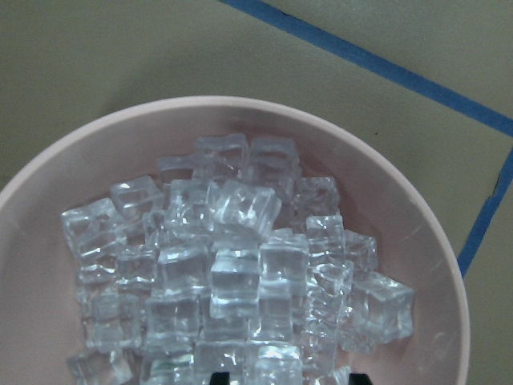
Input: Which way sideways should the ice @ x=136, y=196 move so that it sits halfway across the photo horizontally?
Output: Right
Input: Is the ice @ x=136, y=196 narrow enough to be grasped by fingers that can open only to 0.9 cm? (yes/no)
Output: No
